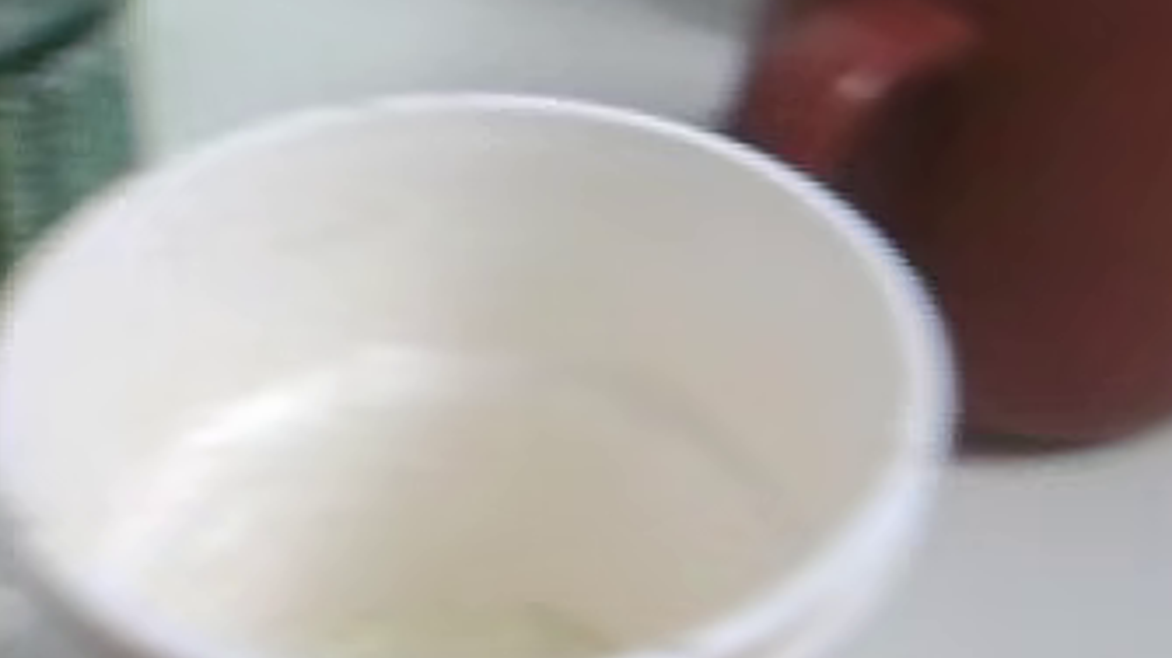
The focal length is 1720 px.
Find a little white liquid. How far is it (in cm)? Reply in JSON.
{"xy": [404, 512], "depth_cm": 15.6}
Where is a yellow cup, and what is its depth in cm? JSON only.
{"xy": [456, 453], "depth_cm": 15.7}
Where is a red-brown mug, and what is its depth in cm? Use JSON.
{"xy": [1086, 33], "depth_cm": 20.4}
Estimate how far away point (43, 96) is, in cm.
18.6
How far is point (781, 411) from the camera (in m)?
0.141
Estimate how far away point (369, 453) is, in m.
0.154
